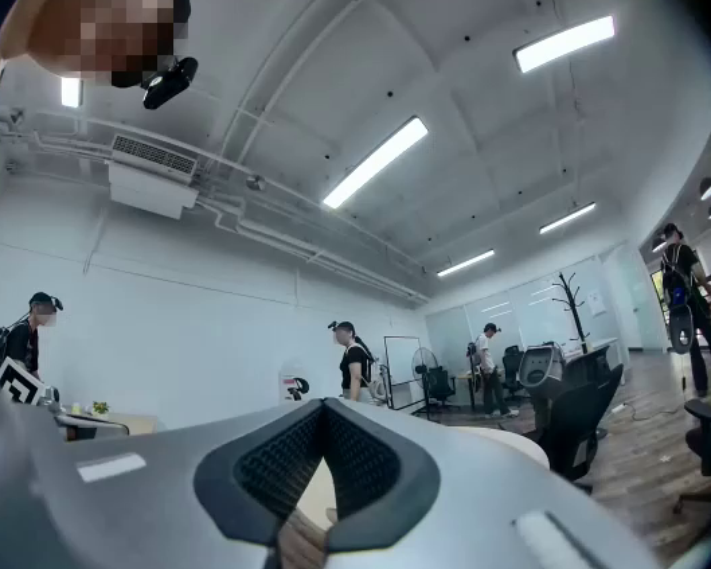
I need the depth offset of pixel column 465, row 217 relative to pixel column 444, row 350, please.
-2.7 feet
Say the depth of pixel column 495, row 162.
9.1 feet
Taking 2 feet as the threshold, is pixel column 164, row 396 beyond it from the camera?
Yes
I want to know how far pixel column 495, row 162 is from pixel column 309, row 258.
11.0 feet
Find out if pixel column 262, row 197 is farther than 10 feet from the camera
No
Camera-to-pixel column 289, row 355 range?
7.8 feet
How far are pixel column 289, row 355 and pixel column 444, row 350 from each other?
12.9 feet
